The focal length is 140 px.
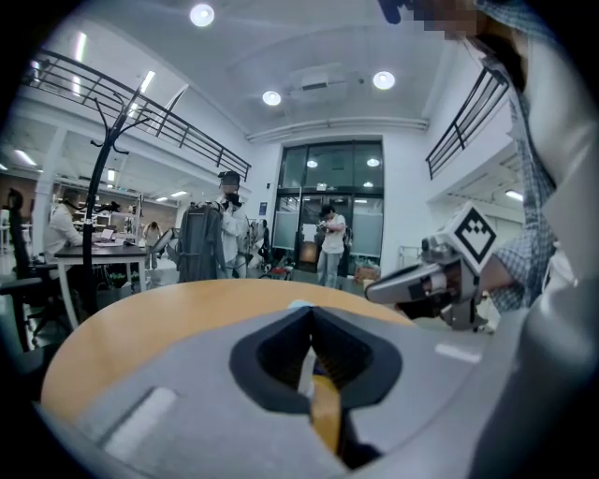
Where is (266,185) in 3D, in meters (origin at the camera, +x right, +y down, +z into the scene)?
(-1.220, -1.664, 4.221)

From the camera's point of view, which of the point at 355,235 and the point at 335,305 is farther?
the point at 355,235

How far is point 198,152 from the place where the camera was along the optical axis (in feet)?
9.034

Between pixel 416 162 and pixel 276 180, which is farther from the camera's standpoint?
pixel 276 180

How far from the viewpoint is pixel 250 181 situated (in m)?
4.437

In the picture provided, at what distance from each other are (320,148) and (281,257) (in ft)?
12.085

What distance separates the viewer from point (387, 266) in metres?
3.104

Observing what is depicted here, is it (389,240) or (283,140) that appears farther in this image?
(283,140)

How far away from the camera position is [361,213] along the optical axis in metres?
3.670

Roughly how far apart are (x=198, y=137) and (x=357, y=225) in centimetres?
481.5

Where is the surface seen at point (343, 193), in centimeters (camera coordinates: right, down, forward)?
(109.6, -126.2, 377.2)

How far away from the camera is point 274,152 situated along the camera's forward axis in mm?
4205

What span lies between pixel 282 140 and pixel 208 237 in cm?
447.3

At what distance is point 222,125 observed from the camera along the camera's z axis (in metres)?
3.179

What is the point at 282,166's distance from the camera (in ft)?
14.344

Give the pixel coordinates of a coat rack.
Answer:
(94, 181)

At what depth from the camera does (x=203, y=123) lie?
2636 millimetres

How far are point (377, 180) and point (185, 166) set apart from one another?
480.5 centimetres
